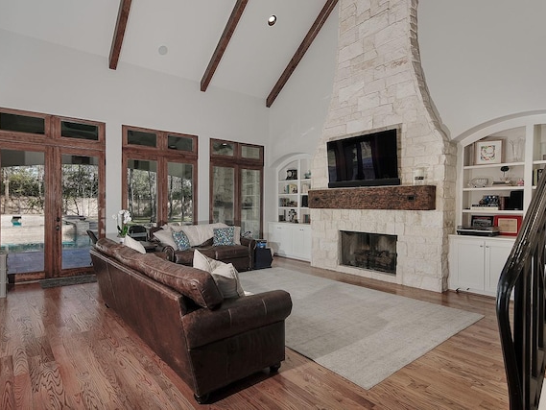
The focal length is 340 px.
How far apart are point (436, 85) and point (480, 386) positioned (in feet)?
14.3

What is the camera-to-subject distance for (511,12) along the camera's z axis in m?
4.49

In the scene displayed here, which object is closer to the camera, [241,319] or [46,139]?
[241,319]

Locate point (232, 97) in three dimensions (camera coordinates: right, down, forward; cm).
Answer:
(-95, -253, 807)

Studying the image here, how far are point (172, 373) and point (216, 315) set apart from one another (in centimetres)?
83

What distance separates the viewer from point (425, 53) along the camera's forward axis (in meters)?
5.39

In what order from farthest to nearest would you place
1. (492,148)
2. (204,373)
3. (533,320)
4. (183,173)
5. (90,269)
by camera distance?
(183,173), (90,269), (492,148), (204,373), (533,320)

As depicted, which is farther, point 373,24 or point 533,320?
point 373,24

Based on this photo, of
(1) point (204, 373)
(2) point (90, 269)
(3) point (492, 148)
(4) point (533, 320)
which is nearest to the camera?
(4) point (533, 320)

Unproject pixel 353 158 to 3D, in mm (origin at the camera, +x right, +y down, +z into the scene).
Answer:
(1458, -831, 6157)

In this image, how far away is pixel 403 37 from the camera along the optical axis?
18.0ft

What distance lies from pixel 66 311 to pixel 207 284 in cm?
296

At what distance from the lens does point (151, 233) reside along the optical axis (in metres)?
6.43

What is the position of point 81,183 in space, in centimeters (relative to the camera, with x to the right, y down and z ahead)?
(-340, -37, 611)

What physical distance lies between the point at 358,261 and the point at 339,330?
3.09 m

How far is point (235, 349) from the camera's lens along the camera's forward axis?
243 cm

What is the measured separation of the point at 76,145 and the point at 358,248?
5.43m

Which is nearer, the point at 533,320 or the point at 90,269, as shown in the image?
the point at 533,320

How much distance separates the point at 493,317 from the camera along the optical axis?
3935mm

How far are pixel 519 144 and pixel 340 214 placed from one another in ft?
9.80

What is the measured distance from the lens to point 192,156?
7481mm

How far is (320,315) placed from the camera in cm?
400

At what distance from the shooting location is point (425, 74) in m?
5.39
